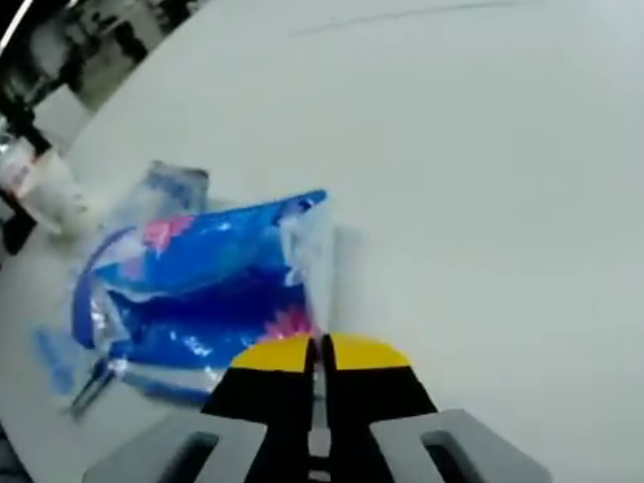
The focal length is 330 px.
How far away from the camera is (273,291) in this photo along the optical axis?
140 mm

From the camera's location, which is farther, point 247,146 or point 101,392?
point 247,146

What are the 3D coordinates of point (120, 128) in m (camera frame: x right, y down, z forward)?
(-0.307, -0.161, 0.409)

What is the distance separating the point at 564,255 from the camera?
0.128 metres

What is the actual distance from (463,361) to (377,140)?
0.480 feet

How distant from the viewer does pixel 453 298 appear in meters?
0.141

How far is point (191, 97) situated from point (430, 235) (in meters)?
0.342

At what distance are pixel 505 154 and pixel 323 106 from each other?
14.7 cm

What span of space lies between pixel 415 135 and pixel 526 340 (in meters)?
0.141

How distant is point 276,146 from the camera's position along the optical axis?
241 mm

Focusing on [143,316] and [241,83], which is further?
[241,83]

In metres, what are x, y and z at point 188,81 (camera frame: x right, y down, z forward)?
(-0.189, -0.220, 0.396)

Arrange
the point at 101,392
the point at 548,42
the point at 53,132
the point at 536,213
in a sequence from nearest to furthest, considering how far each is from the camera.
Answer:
the point at 536,213, the point at 101,392, the point at 548,42, the point at 53,132

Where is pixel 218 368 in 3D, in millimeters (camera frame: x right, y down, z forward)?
(-47, 61, 141)

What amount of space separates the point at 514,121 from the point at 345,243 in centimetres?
13.3

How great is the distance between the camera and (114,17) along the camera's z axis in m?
2.964

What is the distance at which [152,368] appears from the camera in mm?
151

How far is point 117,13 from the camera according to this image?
292.3 centimetres

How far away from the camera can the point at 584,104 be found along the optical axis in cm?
15.8

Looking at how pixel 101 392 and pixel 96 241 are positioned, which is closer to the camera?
pixel 101 392

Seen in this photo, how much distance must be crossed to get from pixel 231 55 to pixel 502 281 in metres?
0.431

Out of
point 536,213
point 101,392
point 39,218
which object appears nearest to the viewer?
point 536,213

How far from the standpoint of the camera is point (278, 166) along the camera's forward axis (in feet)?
0.747
